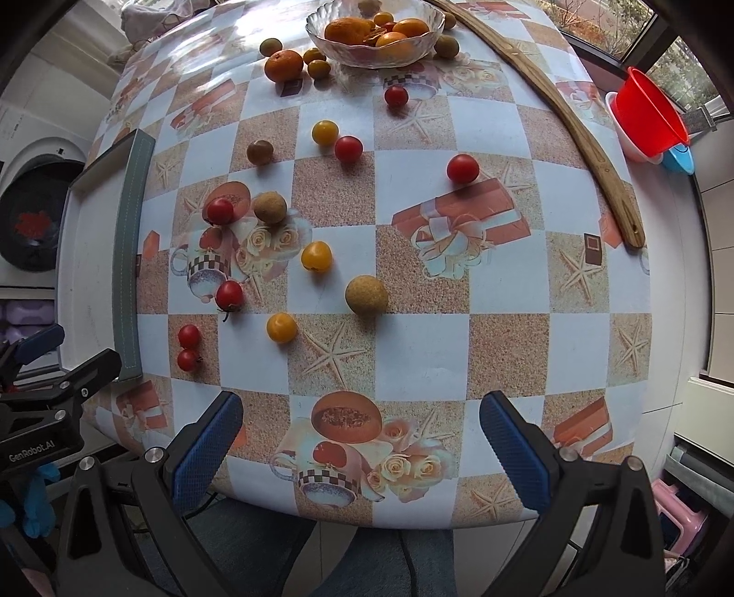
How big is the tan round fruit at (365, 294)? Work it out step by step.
Actual size: about 2.7 cm
Endpoints: (345, 294), (387, 294)
Apparent size = 387 - 345 = 42 px
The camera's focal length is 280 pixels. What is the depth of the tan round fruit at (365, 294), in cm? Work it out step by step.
Depth = focal length * actual size / apparent size = 280 * 2.7 / 42 = 18.0 cm
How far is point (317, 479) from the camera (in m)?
0.198
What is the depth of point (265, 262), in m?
0.209
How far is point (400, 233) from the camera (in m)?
0.193
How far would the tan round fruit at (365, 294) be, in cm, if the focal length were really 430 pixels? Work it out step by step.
Depth = focal length * actual size / apparent size = 430 * 2.7 / 42 = 27.6 cm
